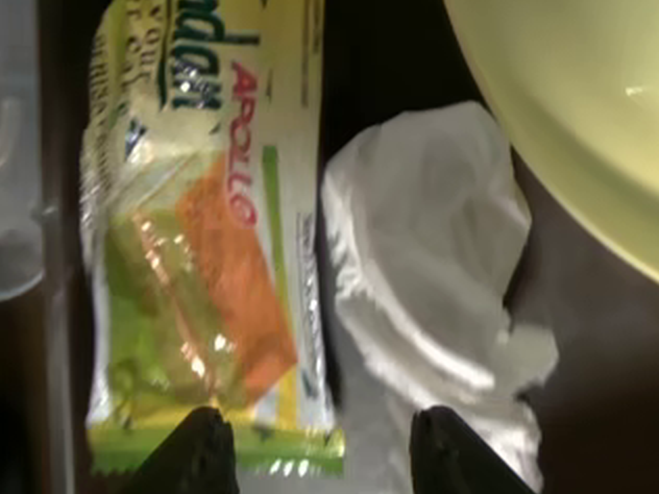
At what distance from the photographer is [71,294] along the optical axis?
15.0cm

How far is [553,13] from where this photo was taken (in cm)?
12.6

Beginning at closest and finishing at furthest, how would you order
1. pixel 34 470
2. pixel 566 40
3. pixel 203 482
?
1. pixel 203 482
2. pixel 566 40
3. pixel 34 470

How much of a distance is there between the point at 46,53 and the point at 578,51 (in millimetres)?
106

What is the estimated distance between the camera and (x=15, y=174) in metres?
0.141

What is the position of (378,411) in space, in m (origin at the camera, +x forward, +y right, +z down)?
(0.158, 0.011, 0.038)

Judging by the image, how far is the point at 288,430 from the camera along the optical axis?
0.150 meters

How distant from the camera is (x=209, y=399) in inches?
5.89

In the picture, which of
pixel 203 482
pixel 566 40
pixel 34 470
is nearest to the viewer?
pixel 203 482

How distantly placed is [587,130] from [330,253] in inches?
2.21

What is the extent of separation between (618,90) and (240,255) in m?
0.082

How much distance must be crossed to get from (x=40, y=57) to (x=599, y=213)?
0.379 ft

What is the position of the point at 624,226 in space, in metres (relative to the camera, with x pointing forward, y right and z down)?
(0.131, 0.056, -0.004)

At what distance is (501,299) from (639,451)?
0.053m

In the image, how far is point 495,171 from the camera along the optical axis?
0.457ft

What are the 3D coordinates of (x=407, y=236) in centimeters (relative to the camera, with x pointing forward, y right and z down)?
(13.6, 1.5, -0.2)

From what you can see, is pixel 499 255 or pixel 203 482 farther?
pixel 499 255

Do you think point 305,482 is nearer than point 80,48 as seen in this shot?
No

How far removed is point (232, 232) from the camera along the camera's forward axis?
0.454 ft

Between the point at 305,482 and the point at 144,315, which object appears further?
the point at 305,482

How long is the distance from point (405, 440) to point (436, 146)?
0.228ft

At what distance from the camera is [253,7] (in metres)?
0.127

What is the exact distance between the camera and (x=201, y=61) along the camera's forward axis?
13.1cm
